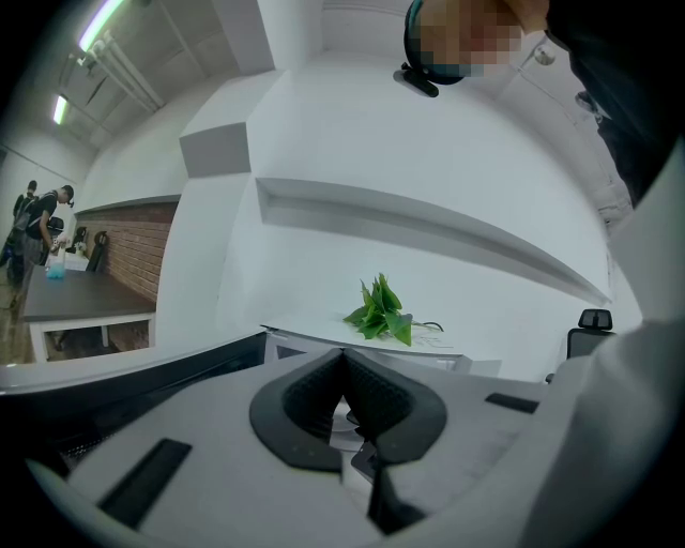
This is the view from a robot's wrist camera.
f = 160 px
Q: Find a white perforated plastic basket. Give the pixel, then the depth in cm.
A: I can't see the white perforated plastic basket here.
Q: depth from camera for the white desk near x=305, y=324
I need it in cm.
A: About 29.1 cm.
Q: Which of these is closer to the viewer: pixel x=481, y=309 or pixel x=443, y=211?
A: Pixel x=443, y=211.
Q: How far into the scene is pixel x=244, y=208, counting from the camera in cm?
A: About 55.2 cm.
